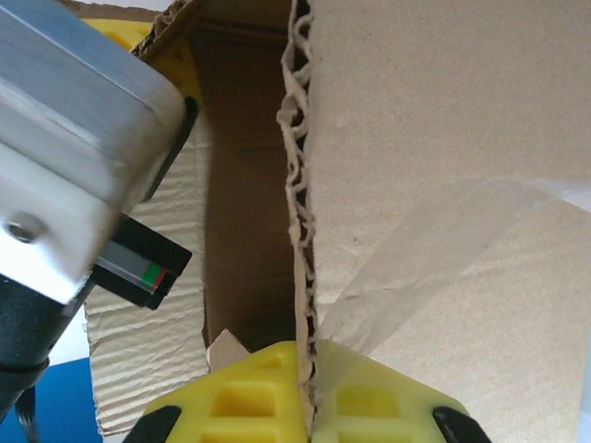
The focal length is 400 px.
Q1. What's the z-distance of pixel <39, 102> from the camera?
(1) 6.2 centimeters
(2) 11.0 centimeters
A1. 1

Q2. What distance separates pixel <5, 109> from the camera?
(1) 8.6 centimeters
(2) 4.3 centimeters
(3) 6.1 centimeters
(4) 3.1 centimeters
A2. 3

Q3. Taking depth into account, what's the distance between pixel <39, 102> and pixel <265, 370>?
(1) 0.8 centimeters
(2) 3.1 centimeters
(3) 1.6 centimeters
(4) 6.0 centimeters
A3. 4

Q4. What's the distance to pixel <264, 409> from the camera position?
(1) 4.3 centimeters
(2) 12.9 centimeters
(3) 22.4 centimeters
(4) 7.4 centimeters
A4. 4

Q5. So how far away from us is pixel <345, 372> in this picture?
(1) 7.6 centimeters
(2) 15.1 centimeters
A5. 1

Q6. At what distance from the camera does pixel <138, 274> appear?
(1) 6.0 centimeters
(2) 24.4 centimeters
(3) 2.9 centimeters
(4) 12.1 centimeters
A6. 4

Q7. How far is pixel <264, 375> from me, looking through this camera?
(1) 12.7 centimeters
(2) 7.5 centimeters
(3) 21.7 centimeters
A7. 2

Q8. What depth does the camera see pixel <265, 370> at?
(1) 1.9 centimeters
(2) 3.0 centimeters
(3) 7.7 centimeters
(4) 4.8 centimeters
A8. 3

